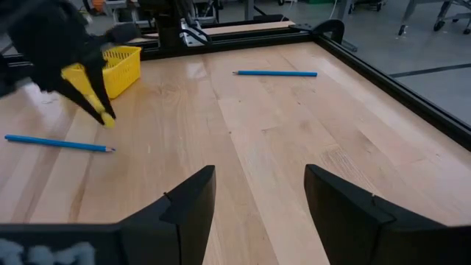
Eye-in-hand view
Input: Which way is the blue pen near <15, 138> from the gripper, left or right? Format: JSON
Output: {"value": "left"}
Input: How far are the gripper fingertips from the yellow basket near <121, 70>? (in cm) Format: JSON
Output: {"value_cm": 39.5}
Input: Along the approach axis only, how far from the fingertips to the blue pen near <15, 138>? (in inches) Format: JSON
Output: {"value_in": 8.5}
